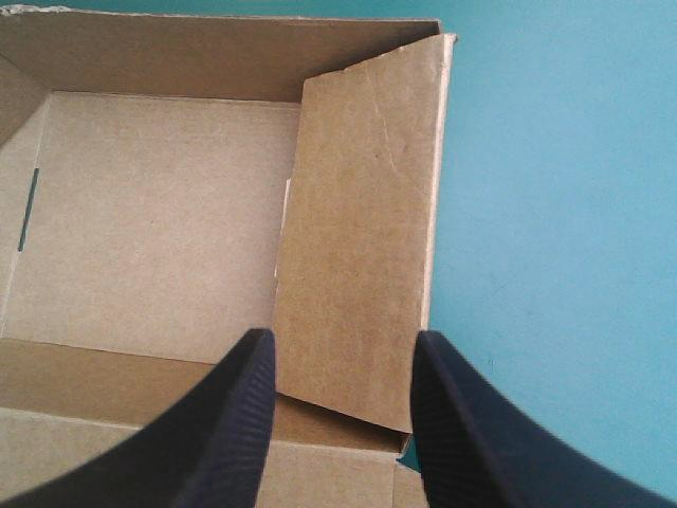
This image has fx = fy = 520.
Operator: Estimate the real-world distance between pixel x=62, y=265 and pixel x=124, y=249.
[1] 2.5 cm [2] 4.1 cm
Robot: 2
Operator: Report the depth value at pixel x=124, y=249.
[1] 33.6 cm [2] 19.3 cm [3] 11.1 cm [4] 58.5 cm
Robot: 1
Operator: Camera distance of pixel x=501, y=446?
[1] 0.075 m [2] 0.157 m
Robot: 1
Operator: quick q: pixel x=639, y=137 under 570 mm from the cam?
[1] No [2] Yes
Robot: 2
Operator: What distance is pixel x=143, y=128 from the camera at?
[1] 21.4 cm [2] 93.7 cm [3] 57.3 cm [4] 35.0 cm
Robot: 4
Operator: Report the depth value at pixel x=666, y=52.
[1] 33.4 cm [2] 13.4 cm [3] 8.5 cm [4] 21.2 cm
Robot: 1
